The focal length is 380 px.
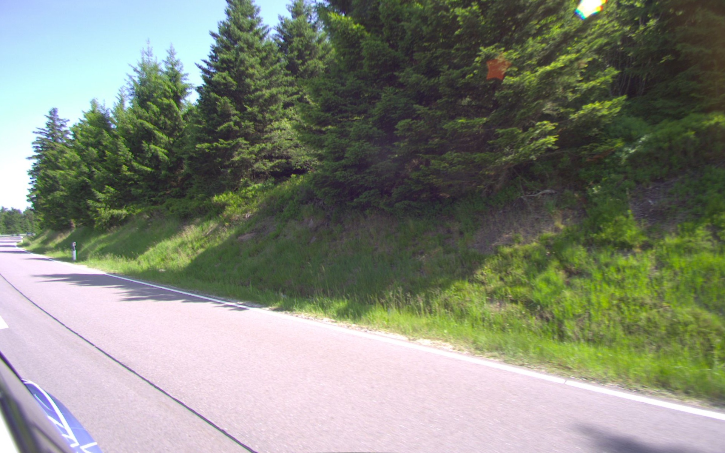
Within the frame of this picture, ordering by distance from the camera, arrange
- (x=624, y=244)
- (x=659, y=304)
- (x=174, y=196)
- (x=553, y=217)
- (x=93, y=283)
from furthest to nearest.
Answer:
(x=174, y=196) → (x=93, y=283) → (x=553, y=217) → (x=624, y=244) → (x=659, y=304)

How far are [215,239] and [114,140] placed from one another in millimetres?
18944

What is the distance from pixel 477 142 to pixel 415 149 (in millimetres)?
1575

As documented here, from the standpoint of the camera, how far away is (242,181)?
1905 centimetres

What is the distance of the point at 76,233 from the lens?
121ft

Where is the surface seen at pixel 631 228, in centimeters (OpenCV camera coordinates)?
(482, 6, 661)

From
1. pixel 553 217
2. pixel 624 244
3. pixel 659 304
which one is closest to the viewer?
pixel 659 304

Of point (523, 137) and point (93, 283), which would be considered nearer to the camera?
point (523, 137)

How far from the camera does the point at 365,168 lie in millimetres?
10284

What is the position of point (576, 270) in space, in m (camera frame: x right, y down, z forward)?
(3.87, 0.77, 6.67)

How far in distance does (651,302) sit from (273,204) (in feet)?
41.4

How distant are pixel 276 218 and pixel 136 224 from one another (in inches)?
652

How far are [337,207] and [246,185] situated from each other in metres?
8.62

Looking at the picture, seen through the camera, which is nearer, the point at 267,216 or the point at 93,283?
the point at 93,283

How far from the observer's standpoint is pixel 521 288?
22.6 ft

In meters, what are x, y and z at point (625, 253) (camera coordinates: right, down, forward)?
(4.57, 0.47, 6.41)

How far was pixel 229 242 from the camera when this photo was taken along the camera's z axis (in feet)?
49.3

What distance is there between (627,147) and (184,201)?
2598 cm

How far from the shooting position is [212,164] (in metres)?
20.4

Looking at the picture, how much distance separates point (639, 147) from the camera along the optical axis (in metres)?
7.55

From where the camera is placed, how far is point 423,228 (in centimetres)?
978

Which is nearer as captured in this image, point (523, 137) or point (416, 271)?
point (523, 137)

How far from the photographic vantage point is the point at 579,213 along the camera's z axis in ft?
25.3
